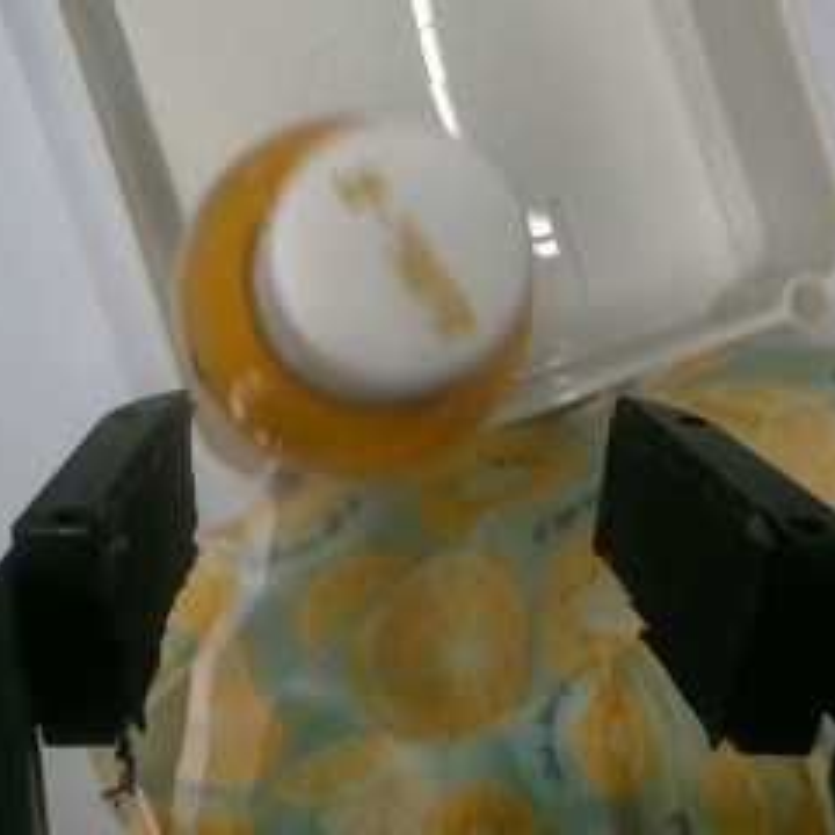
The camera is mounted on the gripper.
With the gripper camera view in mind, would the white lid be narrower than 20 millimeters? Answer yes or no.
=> No
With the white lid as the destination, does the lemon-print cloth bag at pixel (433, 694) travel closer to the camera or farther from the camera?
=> Closer
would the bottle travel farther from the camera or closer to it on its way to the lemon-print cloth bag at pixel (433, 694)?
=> Farther
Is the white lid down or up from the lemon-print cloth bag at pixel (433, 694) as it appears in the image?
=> Up
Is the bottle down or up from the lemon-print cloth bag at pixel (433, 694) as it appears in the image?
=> Up
